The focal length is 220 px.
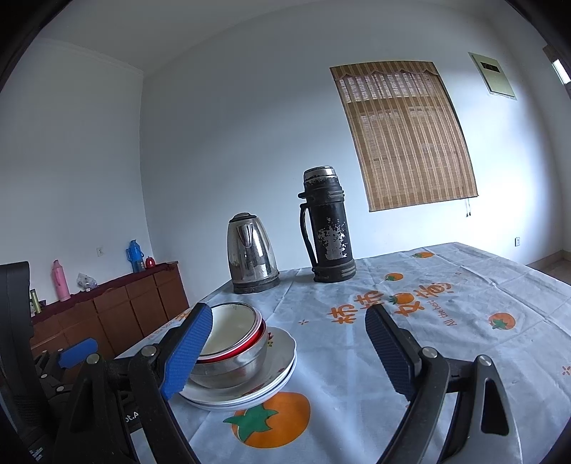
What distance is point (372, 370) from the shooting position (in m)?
0.234

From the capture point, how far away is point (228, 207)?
212.0 centimetres

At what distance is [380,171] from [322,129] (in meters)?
0.653

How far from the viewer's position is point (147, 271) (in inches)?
79.90

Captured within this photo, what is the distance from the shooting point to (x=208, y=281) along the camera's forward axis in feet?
7.668

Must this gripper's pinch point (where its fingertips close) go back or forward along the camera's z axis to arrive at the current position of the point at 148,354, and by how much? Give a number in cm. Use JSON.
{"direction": "back", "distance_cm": 5.8}

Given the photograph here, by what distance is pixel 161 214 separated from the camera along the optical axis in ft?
7.806

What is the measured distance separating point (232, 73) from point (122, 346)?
3039mm

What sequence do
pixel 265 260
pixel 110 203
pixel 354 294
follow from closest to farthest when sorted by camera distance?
1. pixel 354 294
2. pixel 265 260
3. pixel 110 203

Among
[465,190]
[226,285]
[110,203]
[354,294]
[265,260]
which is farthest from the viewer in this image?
[110,203]

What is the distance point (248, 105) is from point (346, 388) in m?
2.376

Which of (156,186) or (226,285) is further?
(156,186)

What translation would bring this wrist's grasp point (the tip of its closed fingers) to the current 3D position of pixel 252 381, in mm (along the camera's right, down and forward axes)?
(-44, 127, 96)

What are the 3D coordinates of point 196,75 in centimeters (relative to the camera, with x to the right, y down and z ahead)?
(-116.0, -216.6, 198.8)

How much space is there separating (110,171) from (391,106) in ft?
10.507

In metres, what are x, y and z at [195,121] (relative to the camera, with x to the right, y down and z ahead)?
(-1.071, -1.430, 2.076)

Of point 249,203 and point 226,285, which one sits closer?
point 226,285

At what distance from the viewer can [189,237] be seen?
2308mm

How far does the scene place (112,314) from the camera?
1407 mm

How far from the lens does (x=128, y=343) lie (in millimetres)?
1484

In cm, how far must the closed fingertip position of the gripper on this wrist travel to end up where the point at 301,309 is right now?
36.6

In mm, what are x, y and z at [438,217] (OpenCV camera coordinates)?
(1375, -259, 1656)

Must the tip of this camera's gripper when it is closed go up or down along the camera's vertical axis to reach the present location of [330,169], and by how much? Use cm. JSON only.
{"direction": "up", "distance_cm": 26.1}

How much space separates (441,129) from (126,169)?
3654 millimetres

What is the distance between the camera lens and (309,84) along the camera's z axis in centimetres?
172.1

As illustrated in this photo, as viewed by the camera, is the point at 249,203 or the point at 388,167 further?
the point at 249,203

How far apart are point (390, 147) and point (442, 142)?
57.2 cm
